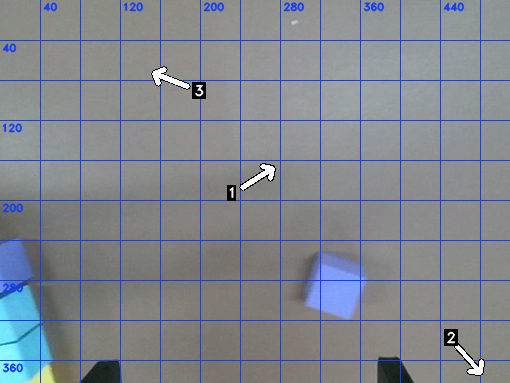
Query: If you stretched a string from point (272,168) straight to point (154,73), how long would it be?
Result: Just about 7.9 inches.
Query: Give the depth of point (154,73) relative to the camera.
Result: It's roughly 23.1 inches from the lens.
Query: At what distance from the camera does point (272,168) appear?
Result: Roughly 23.2 inches.
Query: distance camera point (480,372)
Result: It's about 23.7 inches away.
